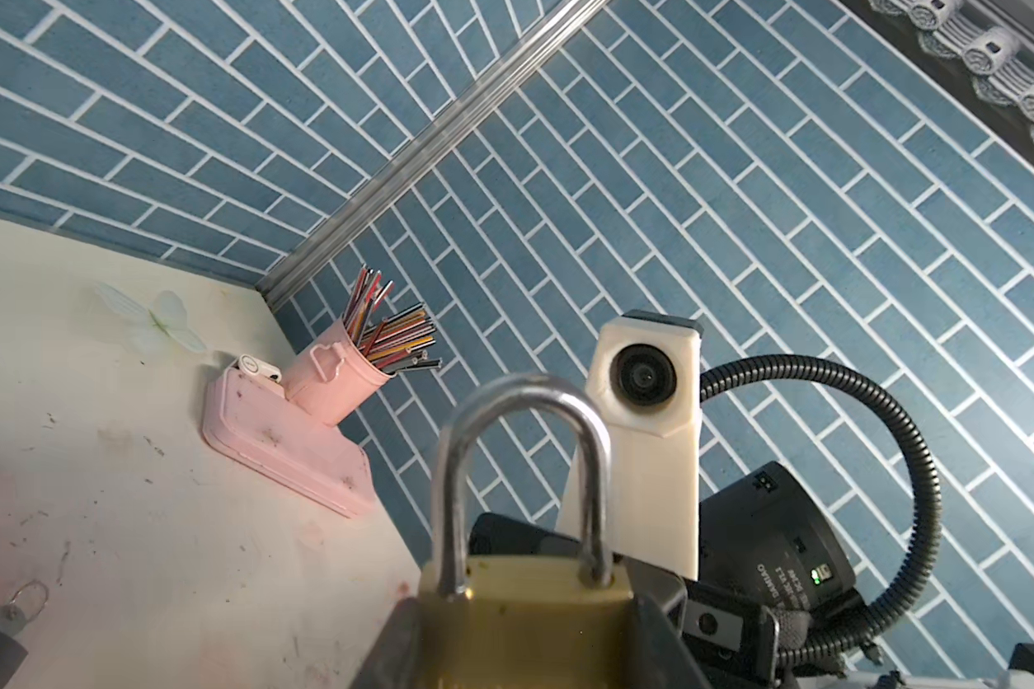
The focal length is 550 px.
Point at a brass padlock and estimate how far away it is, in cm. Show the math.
Location: (528, 620)
Edges: (430, 561), (613, 561)
Size in the image = 613 - 430 = 183 px
Real size ~ 3.0 cm
Depth = focal length * real size / size in the image = 550 * 3.0 / 183 = 9.0 cm
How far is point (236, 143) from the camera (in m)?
0.614
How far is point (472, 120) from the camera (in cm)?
81.3
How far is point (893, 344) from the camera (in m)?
0.647
